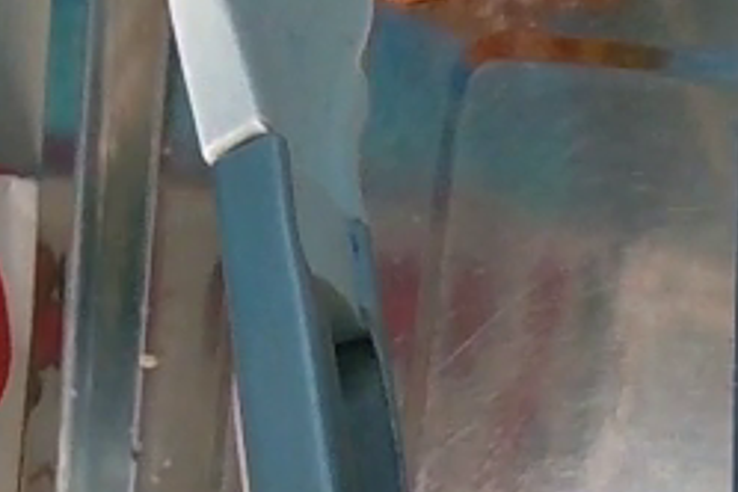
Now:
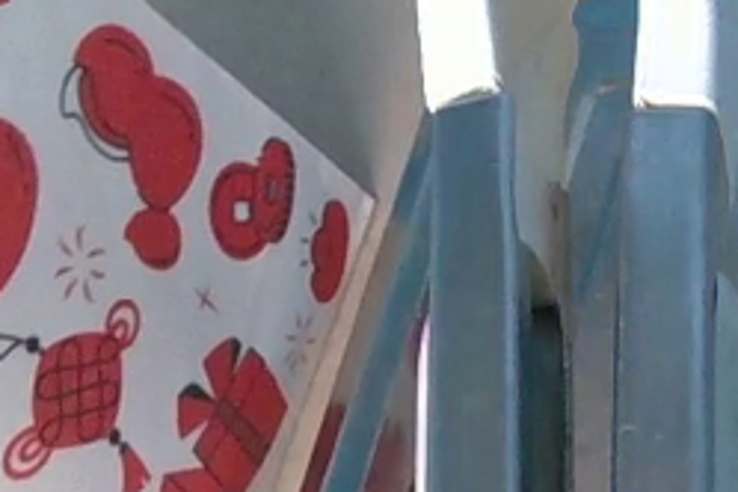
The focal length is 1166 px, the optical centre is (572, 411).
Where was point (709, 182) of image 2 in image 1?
moved
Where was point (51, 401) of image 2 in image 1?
out of view
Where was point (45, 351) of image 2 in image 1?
out of view
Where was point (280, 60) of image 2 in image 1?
out of view
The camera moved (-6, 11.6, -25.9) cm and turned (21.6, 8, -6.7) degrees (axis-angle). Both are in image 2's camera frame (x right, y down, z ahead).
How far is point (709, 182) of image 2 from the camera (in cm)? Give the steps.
Match in image 1: it moved, so can't triangulate
Depth by eye ≈ 8.5 cm
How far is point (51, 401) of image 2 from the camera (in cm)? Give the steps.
Match in image 1: out of view, so can't triangulate
Depth by eye ≈ 35.2 cm
